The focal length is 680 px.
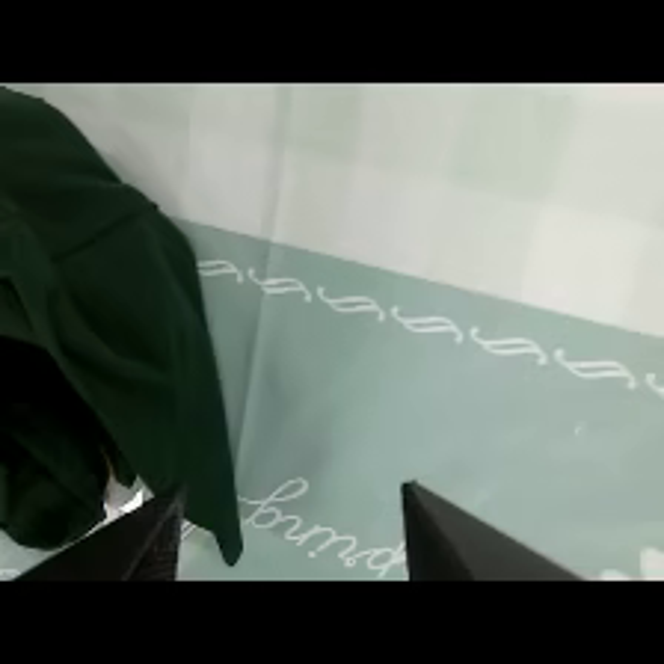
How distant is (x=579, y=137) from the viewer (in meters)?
0.258

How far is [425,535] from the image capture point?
0.567 ft

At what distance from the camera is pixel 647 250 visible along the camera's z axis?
260 mm

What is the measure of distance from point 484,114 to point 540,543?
0.615 feet

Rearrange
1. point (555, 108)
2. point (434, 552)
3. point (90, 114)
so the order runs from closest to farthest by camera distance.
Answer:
1. point (434, 552)
2. point (555, 108)
3. point (90, 114)

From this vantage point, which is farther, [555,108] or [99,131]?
[99,131]

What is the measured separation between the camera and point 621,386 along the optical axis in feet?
0.910

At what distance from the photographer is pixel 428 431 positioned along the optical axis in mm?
313

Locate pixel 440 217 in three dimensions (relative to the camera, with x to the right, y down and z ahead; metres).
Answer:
(0.064, -0.063, 0.285)

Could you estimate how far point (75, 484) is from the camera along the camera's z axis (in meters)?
0.361

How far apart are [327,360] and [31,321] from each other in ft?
0.441

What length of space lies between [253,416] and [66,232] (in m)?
0.125

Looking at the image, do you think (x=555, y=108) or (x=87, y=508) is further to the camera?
(x=87, y=508)

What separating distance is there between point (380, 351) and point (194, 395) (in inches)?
3.45

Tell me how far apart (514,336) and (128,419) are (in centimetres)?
16.6

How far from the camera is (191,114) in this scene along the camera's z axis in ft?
1.022

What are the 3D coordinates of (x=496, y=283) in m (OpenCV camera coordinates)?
(0.087, -0.036, 0.284)

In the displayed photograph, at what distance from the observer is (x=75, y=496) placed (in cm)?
36.8

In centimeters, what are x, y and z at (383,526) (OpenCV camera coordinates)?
(4.7, 7.7, 33.5)

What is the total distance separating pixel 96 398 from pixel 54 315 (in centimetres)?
3.7

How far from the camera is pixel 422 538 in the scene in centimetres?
17.6

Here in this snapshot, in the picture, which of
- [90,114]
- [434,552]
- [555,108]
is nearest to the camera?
[434,552]

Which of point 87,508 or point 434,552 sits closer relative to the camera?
point 434,552
